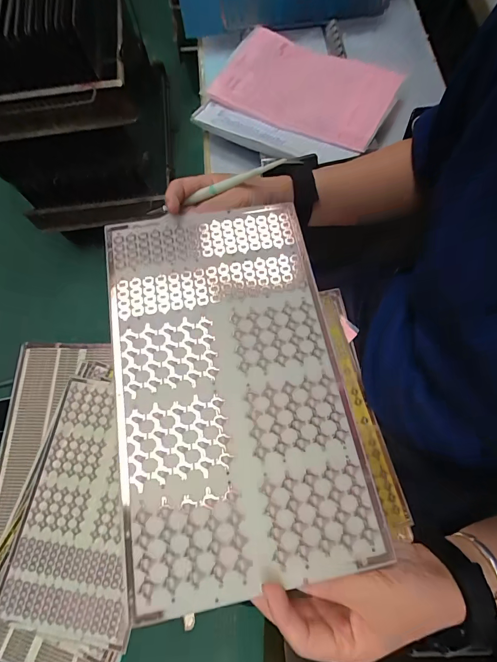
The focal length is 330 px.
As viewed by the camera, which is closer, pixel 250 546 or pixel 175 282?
pixel 250 546

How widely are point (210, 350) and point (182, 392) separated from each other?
4.2 cm

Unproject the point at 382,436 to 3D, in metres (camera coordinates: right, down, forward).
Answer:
(0.180, 0.144, 0.430)

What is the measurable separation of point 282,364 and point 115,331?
14.5cm

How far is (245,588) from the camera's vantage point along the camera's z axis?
21.6 cm

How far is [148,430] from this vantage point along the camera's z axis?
0.840 ft

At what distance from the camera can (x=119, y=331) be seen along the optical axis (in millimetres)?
285

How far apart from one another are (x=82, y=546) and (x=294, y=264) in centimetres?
46.2

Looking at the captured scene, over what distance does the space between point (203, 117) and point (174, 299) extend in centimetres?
44.2

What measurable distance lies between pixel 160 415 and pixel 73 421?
31.2 cm

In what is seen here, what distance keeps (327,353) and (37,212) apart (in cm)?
99.0

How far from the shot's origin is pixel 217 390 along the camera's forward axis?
10.55 inches

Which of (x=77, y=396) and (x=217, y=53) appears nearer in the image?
(x=77, y=396)

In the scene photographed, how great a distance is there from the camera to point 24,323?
1577mm

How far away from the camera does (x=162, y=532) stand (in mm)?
231

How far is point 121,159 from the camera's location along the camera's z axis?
83.3 centimetres

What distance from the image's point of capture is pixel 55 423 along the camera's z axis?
498mm

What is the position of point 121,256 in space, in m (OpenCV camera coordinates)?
(-0.117, -0.068, 0.313)

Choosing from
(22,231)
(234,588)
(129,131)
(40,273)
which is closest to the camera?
(234,588)

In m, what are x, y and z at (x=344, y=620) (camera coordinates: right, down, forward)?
(0.067, 0.201, 0.218)

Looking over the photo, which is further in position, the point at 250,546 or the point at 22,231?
the point at 22,231

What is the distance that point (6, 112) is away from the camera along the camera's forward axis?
2.174ft

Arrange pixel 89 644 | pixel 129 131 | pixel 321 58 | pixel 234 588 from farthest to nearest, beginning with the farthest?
pixel 129 131 → pixel 321 58 → pixel 89 644 → pixel 234 588
